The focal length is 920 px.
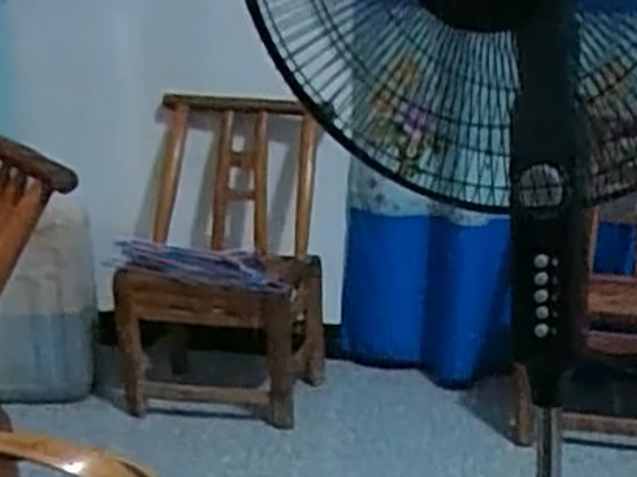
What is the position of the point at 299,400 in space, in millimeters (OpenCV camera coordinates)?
(-39, 323, 1832)

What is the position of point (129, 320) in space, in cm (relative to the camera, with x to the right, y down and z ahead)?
(-34.1, 15.3, 172.4)

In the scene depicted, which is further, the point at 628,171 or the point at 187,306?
the point at 187,306

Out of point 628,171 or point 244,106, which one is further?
point 244,106

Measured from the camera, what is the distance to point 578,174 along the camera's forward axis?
2.317ft

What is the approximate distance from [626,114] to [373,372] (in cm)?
135.5

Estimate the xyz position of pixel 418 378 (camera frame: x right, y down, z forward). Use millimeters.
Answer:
(213, 298, 1932)

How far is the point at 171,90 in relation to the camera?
1.86 metres

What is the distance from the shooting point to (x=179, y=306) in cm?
171.1

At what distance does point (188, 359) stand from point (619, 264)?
0.97 m

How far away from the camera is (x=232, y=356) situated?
6.706 feet

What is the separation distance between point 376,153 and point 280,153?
1.11 metres

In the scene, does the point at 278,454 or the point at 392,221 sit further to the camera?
the point at 392,221

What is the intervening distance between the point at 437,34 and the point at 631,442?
1.21 m

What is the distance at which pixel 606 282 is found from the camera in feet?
5.49

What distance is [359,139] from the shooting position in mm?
738

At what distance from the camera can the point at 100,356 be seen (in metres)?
2.01

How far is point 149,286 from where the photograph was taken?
1.73 meters

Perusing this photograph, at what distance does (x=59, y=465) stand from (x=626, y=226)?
148.1cm

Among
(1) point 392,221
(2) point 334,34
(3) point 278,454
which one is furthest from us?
(1) point 392,221

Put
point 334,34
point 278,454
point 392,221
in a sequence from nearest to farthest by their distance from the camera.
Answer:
point 334,34 → point 278,454 → point 392,221

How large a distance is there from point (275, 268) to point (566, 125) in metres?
1.10

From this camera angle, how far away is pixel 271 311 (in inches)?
66.55
